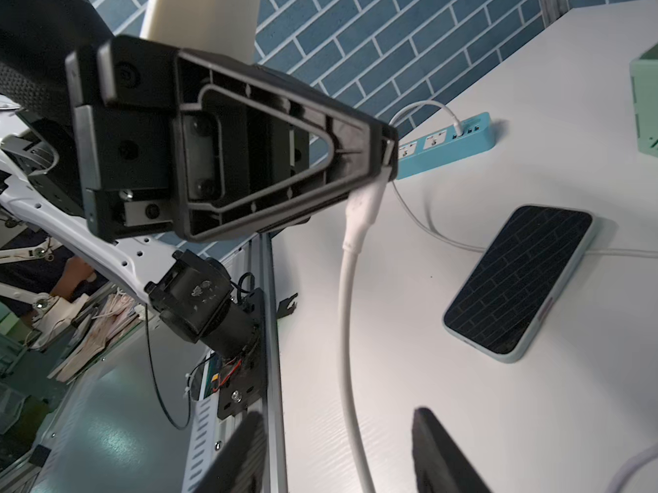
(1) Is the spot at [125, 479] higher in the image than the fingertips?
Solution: no
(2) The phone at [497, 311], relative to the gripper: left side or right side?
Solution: right
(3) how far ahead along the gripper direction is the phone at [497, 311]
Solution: 0.163 m
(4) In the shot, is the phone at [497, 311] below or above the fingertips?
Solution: above
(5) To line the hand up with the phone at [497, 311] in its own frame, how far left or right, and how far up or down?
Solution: right by 0.140 m; down by 0.093 m
